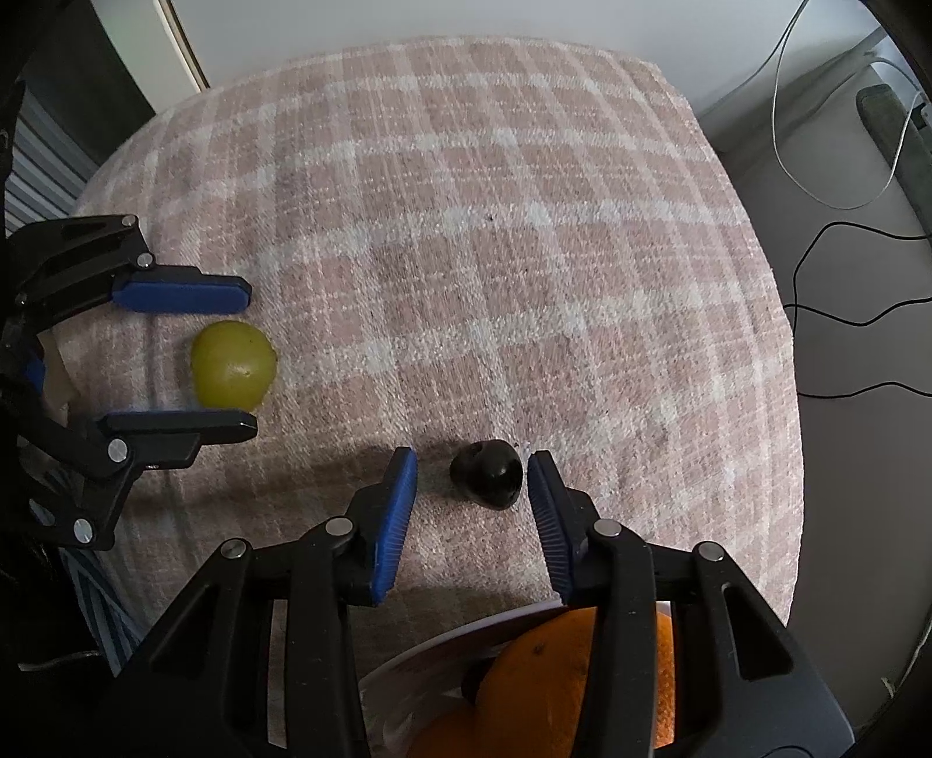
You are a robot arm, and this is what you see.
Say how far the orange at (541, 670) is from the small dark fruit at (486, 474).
65 millimeters

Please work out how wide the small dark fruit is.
25 millimeters

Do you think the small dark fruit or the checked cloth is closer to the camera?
the small dark fruit

